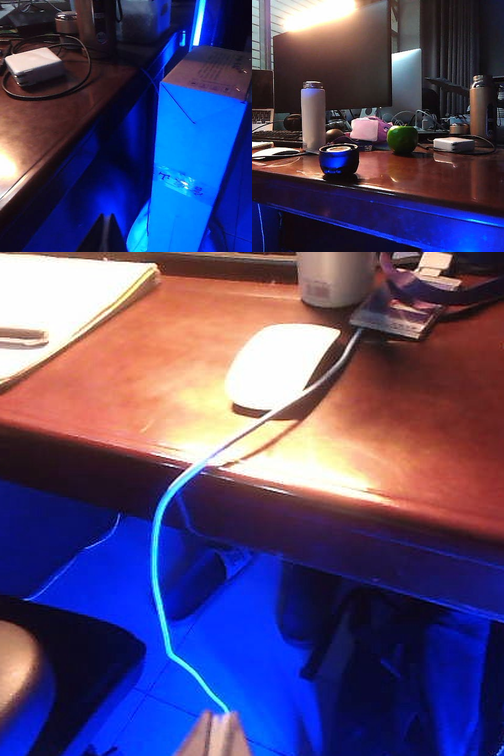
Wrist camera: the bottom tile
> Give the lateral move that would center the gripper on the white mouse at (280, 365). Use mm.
11 right
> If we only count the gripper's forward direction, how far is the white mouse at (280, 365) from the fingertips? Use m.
0.316
